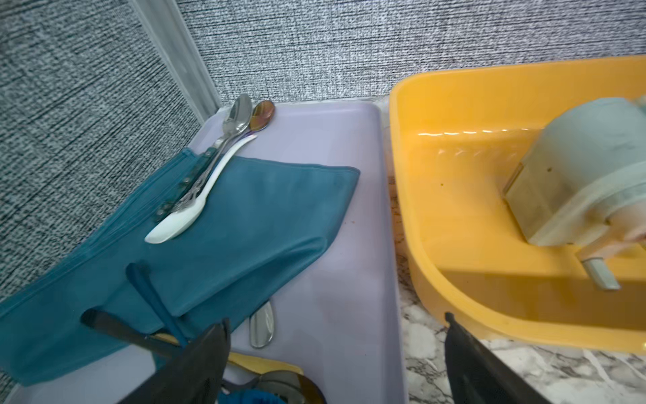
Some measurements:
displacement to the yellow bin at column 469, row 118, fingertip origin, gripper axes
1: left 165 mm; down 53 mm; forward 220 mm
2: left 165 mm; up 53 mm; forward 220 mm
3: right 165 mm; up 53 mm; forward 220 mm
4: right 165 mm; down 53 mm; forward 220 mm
3
